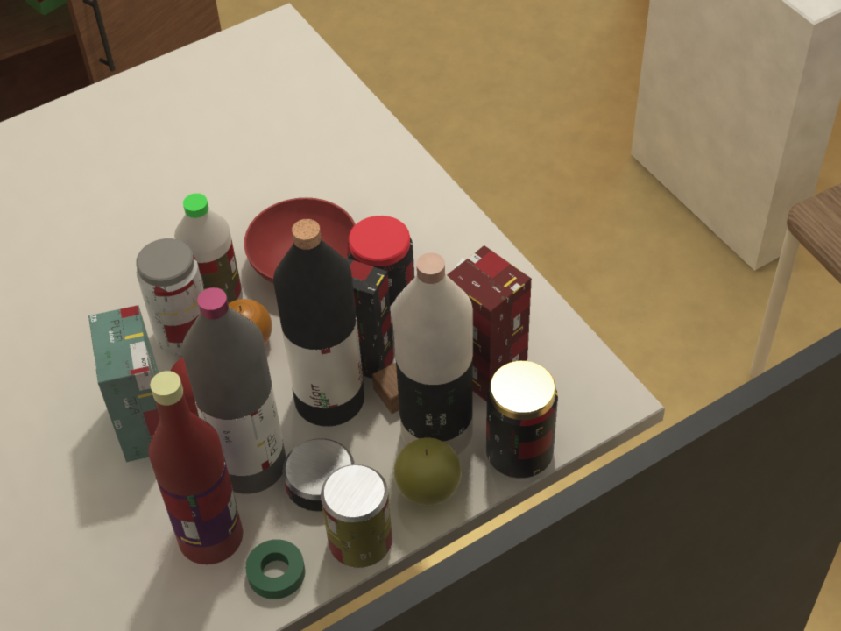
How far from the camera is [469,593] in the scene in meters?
1.04

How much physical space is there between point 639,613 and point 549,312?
0.58 meters

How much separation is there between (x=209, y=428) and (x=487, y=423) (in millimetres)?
335

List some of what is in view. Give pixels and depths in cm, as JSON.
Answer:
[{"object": "box", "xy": [495, 313], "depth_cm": 157.8}]

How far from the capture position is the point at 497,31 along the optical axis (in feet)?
11.30

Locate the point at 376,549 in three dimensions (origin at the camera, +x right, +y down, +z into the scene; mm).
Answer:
(-50, 263, 1547)

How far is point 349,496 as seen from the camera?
1503 millimetres

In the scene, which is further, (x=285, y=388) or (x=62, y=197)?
(x=62, y=197)

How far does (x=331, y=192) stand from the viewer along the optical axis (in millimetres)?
1947

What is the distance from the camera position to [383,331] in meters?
1.68

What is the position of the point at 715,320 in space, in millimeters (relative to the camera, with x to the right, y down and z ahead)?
(610, 10, 2847)

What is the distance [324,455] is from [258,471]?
0.08m

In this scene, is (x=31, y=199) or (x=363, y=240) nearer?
(x=363, y=240)

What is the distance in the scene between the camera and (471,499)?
162.4 centimetres

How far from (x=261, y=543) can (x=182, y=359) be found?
0.852ft

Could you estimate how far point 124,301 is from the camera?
1831mm

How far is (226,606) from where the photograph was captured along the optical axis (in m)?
1.55

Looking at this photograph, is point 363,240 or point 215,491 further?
point 363,240
